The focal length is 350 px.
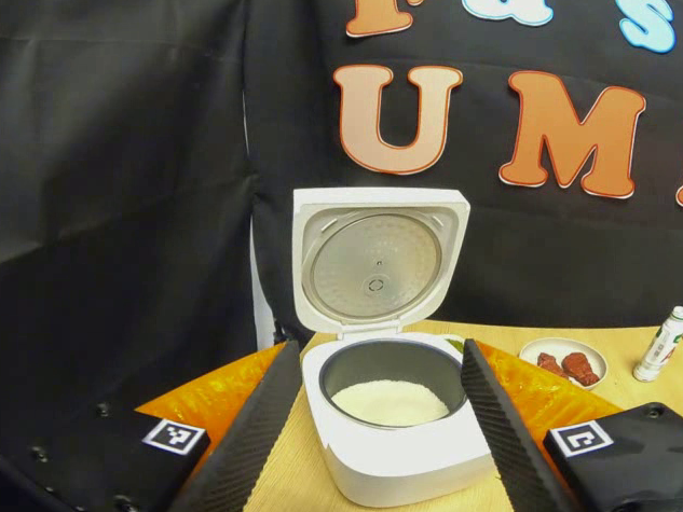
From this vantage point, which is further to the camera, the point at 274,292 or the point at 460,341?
the point at 274,292

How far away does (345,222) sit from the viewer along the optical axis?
343 mm

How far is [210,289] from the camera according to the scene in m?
0.893

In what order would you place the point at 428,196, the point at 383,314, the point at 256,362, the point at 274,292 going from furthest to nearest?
the point at 274,292 > the point at 383,314 > the point at 428,196 > the point at 256,362

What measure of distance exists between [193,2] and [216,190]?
535 millimetres

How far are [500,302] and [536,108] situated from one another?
0.544 m

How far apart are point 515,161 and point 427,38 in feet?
1.227

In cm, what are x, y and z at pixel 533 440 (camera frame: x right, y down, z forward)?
(5.0, 6.2, 7.3)

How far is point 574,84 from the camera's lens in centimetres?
53.9

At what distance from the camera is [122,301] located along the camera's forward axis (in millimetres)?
604

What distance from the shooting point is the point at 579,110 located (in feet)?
1.841

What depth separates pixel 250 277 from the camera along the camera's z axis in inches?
42.54

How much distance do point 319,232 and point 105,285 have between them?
502 mm

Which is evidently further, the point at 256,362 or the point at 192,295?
the point at 192,295

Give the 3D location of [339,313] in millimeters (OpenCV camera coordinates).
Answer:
(-4, 83, 433)

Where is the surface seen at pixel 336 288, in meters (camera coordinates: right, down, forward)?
(-0.007, 0.043, 0.401)

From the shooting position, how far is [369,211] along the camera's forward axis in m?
0.343

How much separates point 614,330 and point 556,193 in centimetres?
43.9

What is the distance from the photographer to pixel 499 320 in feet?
2.727

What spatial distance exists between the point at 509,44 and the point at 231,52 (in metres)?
0.679

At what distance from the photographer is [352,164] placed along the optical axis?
790 mm

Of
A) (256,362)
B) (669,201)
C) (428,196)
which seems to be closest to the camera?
(256,362)

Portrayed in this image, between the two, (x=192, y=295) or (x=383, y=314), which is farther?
(x=192, y=295)
